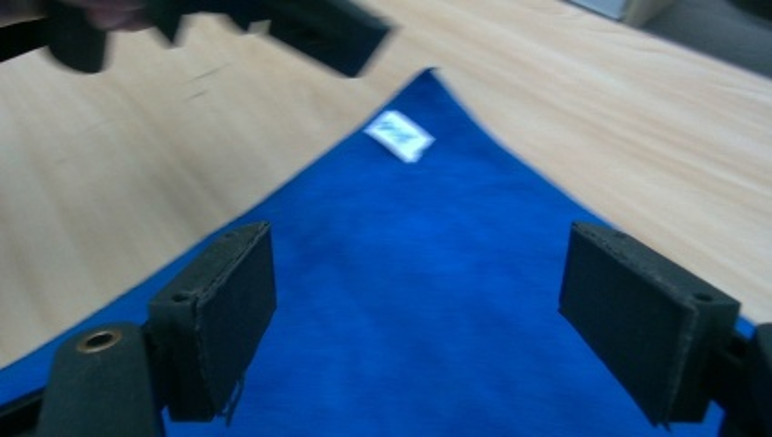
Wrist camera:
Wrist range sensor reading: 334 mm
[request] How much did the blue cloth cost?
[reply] Can't tell from a photo.
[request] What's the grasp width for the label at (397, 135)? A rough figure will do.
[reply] Probably around 2 centimetres.
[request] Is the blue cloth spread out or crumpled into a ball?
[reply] Spread out flat.
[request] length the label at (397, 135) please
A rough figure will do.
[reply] Approximately 4 centimetres.
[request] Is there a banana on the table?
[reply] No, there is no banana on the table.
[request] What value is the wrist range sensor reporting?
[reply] The wrist range sensor is reporting 334 mm.
